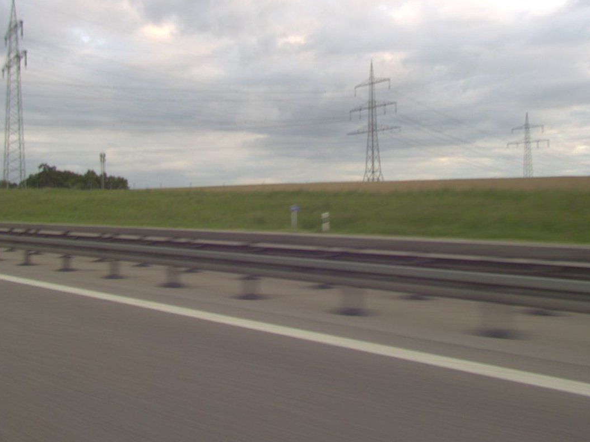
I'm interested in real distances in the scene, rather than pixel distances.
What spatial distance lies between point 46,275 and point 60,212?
45.6m

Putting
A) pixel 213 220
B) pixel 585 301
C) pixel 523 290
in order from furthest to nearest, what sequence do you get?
1. pixel 213 220
2. pixel 523 290
3. pixel 585 301

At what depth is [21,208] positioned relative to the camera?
6081 cm

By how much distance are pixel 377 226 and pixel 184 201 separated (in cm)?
2524

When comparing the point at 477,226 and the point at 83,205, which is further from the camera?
the point at 83,205

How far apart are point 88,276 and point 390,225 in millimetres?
17129

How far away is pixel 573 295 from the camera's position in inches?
229

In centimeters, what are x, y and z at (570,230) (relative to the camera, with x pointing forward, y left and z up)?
(2301, -1118, -36)

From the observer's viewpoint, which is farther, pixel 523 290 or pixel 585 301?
pixel 523 290

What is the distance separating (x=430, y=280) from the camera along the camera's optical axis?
6730mm

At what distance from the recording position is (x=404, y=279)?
22.8 ft

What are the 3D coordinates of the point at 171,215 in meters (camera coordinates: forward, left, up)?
(41.12, 9.17, 0.41)

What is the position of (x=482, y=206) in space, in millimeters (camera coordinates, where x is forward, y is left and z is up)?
(30037, -9941, 788)

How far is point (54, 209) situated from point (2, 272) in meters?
46.8

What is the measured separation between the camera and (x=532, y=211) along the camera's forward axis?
88.8ft

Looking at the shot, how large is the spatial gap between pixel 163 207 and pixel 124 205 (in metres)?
10.2

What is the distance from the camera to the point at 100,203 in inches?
2130

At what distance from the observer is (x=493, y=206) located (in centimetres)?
2968

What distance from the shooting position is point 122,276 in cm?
1185

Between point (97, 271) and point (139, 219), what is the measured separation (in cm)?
3021

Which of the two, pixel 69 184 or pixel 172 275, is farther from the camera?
pixel 69 184

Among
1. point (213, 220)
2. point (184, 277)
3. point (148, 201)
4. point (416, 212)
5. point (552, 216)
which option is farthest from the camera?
point (148, 201)

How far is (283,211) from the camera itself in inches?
1499
